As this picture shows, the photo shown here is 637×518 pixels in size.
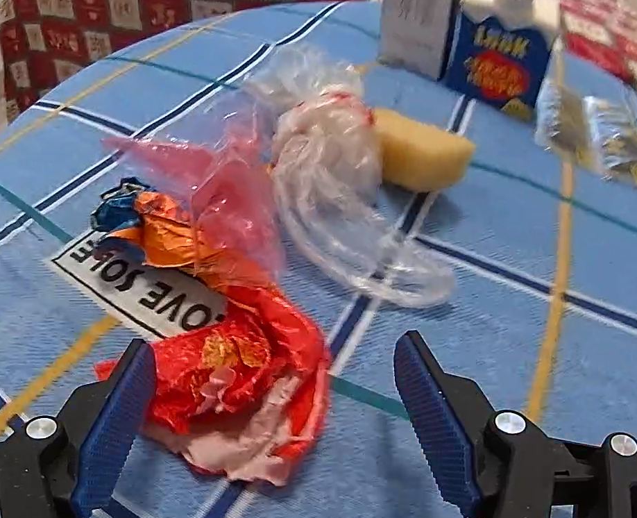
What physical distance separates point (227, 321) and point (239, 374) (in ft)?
0.074

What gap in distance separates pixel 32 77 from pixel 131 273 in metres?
1.043

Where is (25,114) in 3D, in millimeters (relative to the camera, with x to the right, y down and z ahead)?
(-208, -102, 241)

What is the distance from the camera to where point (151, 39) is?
0.320m

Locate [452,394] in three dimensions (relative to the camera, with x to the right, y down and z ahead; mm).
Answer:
(30, 30, 88)

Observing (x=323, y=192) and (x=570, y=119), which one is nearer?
(x=323, y=192)

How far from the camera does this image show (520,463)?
0.214 feet

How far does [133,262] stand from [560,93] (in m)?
0.345

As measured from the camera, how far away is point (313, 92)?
215 millimetres

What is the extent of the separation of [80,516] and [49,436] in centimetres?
1.7

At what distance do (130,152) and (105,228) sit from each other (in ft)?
0.243

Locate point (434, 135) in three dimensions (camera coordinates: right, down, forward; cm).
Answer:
(5.4, -5.6, 18.8)

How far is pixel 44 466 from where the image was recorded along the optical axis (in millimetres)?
59

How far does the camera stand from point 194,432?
123 mm

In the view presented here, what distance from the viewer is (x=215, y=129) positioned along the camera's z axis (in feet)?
0.780

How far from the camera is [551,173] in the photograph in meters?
0.234

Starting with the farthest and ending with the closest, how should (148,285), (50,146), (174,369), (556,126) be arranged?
1. (556,126)
2. (50,146)
3. (148,285)
4. (174,369)

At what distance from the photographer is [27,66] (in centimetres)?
82.1

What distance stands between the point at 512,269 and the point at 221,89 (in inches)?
8.34

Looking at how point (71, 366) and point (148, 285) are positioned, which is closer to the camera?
point (71, 366)

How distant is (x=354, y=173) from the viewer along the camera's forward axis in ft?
0.612

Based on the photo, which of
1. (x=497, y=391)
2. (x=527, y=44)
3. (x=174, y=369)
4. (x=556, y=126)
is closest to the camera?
(x=174, y=369)
